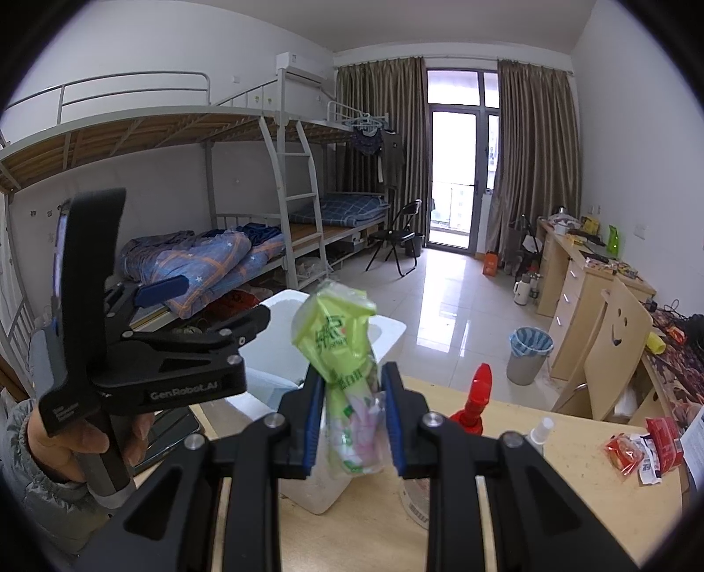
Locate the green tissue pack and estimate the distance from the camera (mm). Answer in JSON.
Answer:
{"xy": [347, 374], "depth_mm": 90}

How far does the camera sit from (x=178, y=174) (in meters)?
1.80

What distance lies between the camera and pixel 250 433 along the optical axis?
0.230ft

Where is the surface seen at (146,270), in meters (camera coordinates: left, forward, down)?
(1.253, 1.287, -0.178)

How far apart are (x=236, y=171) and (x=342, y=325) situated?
287.4 cm

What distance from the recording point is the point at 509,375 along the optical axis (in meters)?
1.36

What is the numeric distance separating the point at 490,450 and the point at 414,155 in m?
3.65

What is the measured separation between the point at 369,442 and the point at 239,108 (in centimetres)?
174.7

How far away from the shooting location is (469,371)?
4.819ft

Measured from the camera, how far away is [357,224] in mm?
2941

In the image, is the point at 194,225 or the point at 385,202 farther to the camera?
the point at 385,202

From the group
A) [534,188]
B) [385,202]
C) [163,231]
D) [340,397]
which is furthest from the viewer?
[385,202]

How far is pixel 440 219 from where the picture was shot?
3498 mm

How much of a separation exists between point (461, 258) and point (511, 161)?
4.727ft

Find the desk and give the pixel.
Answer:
(566,472)

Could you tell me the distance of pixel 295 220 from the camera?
115.14 inches

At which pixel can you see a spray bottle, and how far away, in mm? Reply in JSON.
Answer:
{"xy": [477, 396], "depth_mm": 140}

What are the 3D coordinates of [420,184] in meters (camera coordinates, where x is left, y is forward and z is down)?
(-0.896, 3.234, -1.506)

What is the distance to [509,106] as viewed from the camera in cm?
219.5

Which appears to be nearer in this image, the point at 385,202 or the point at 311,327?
the point at 311,327
